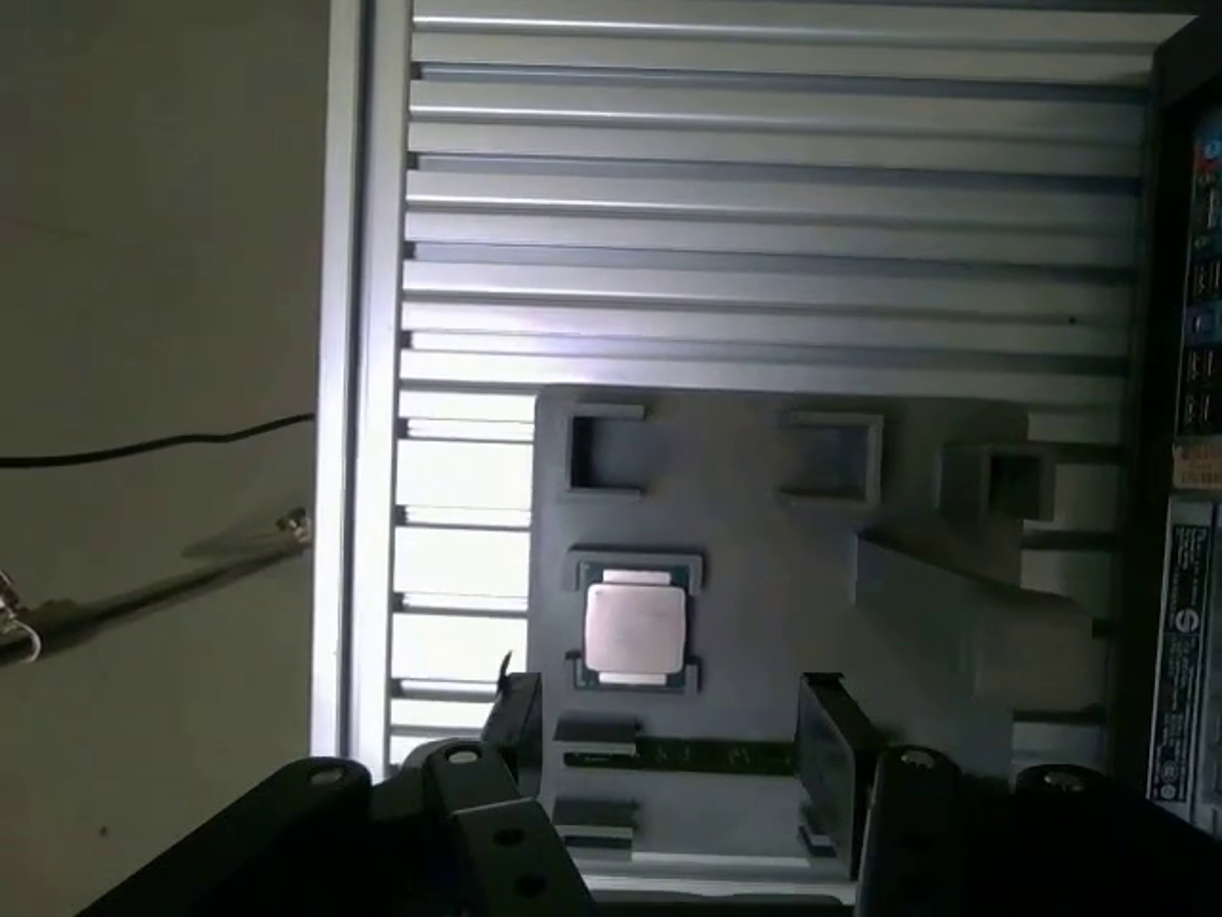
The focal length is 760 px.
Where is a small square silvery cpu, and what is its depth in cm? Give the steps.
Location: (634, 621)
Edge pixels: (585, 632), (686, 632)
Span in the image = 686 - 585 = 101 px
Actual span ≈ 4.3 cm
Distance from the camera = focal length × actual span / span in the image = 760 × 4.3 / 101 = 32.4 cm
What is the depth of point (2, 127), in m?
1.179
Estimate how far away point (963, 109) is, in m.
0.331
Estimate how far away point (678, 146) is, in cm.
33.4
